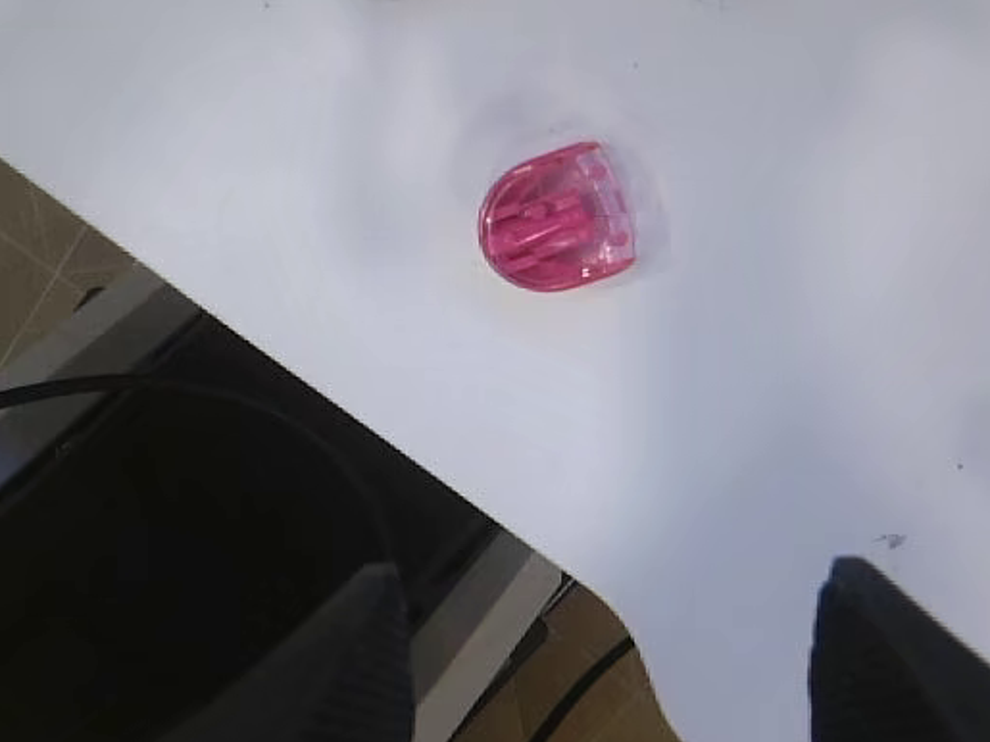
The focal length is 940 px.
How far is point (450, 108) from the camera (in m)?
0.26
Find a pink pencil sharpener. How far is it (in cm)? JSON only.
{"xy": [556, 220], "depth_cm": 25.1}
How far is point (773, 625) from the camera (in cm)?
29.5
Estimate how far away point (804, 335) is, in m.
0.27
